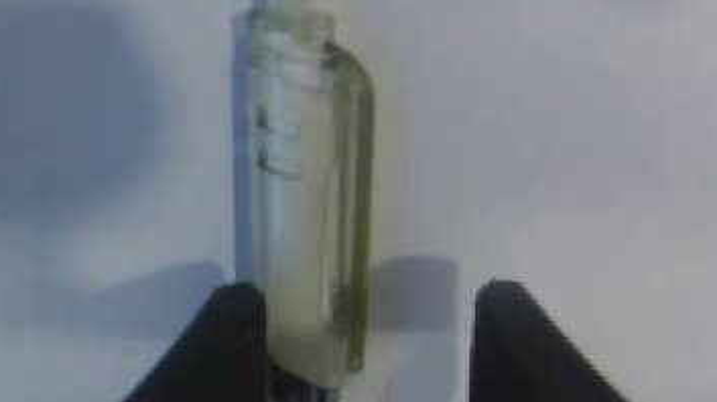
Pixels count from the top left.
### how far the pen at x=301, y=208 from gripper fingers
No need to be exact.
2 centimeters.

